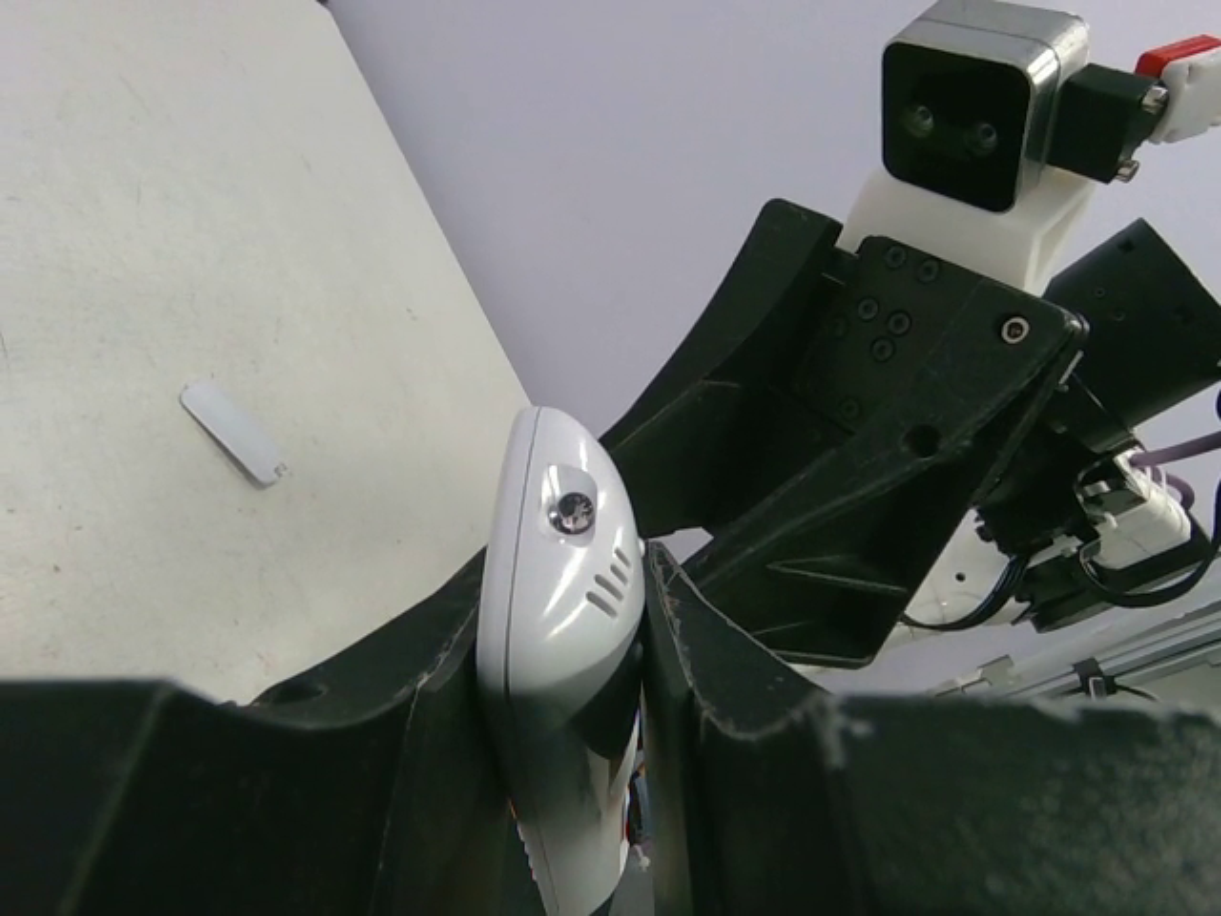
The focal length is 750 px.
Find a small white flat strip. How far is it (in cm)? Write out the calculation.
Pixel: (235, 432)
Opposite edges: (192, 384), (278, 476)
Apparent size = √((278 − 192)² + (476 − 384)²) = 126 px
Actual size ≈ 6.2 cm
Distance = focal length × actual size / apparent size = 750 × 6.2 / 126 = 36.9 cm
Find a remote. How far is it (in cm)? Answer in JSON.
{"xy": [556, 518], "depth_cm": 9.5}
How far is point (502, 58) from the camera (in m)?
0.817
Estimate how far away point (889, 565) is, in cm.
19.1
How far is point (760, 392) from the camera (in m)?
0.213
